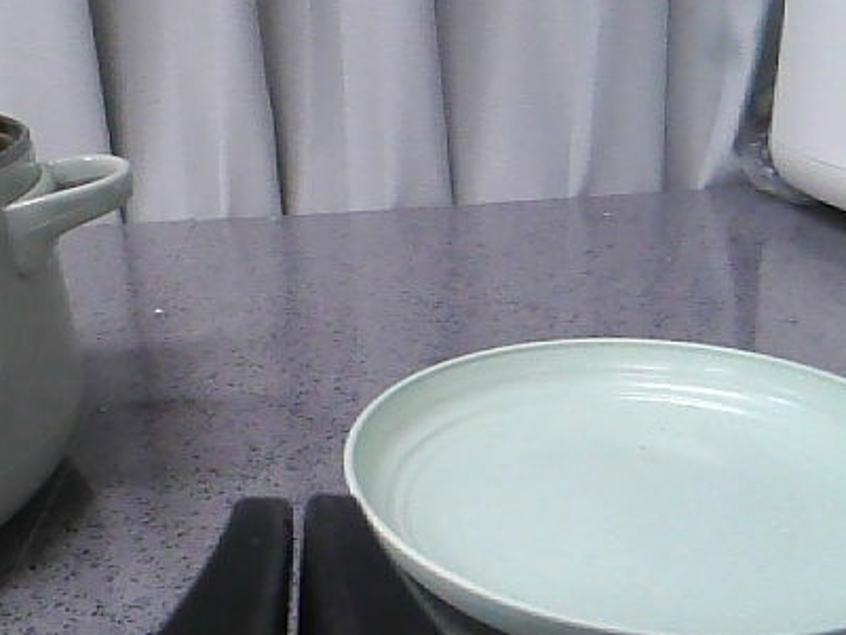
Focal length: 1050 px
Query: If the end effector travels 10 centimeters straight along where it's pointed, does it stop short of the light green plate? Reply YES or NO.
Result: YES
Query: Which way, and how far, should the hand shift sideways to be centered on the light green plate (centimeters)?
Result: Right: 11.6 centimeters
